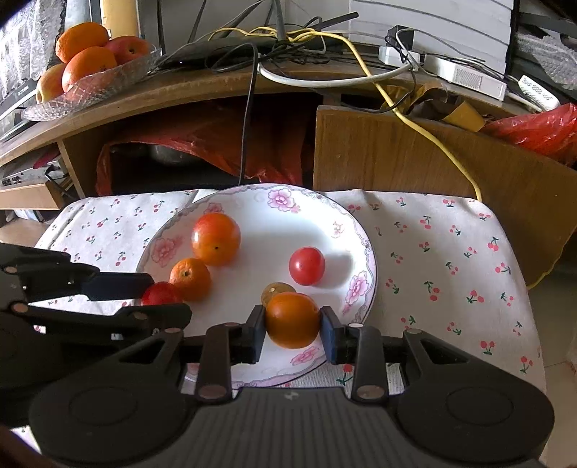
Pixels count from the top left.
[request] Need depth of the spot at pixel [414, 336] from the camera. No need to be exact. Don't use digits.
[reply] eighty-one millimetres
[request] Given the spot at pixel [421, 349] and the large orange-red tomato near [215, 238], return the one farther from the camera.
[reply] the large orange-red tomato near [215, 238]
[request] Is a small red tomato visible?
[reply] yes
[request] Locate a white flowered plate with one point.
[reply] [260, 209]
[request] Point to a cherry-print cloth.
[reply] [451, 259]
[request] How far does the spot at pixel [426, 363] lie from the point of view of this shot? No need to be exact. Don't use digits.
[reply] sixty-four millimetres
